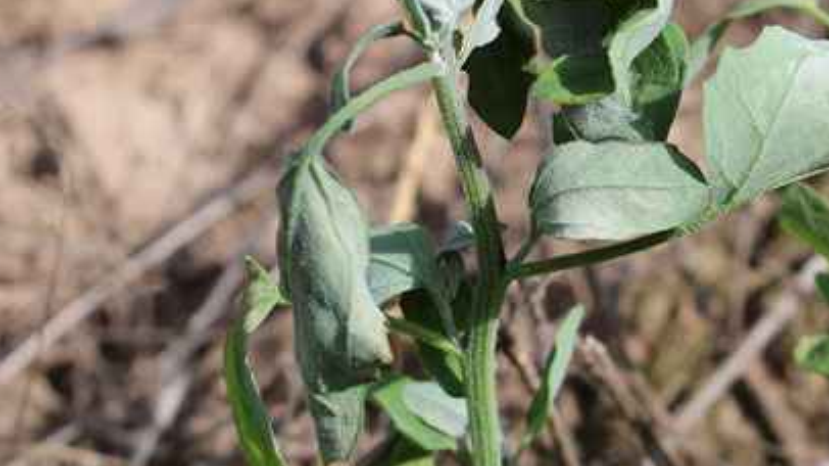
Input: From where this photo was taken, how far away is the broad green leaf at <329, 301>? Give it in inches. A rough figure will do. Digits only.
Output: 11
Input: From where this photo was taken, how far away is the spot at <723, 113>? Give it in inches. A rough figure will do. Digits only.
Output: 11
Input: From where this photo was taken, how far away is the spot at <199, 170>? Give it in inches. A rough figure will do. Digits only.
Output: 22
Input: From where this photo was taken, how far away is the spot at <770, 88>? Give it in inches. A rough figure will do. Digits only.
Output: 11
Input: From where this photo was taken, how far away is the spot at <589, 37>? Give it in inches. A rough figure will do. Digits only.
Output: 12
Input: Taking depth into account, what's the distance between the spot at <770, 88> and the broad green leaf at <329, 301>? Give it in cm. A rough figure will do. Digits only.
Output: 7
